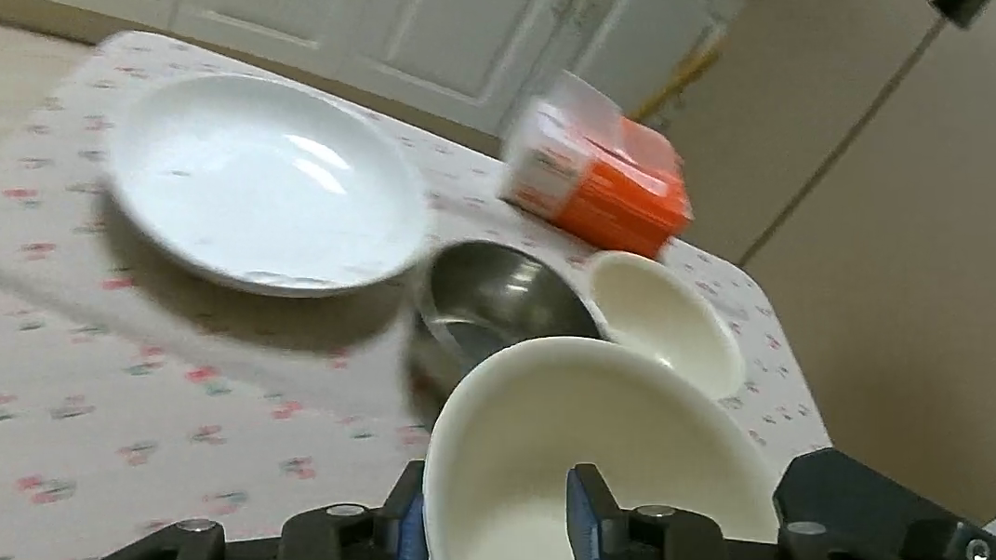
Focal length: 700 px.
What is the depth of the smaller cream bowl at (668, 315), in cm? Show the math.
Actual span ≈ 11.2 cm
Edges: (584, 271), (744, 367)
Apparent span = sqrt((744 - 584)^2 + (367 - 271)^2) = 187 px
Distance from the camera = focal length * actual span / apparent span = 700 * 11.2 / 187 = 41.9 cm
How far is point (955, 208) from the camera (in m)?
0.618
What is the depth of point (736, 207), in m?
0.961
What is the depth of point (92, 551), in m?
0.191
